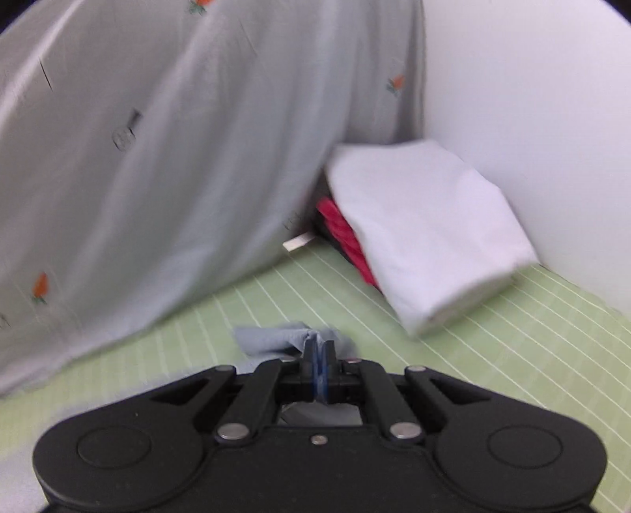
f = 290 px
In this photo, of the spot at pixel column 127, row 468 and the spot at pixel column 435, row 74, the one closer to the camera is the spot at pixel column 127, row 468.
In this photo, of the spot at pixel column 556, row 341 and the spot at pixel column 273, row 164, the one closer to the camera is the spot at pixel column 556, row 341.
In this photo, of the spot at pixel column 149, row 161 and the spot at pixel column 301, row 142, the one closer to the camera is the spot at pixel column 149, row 161.
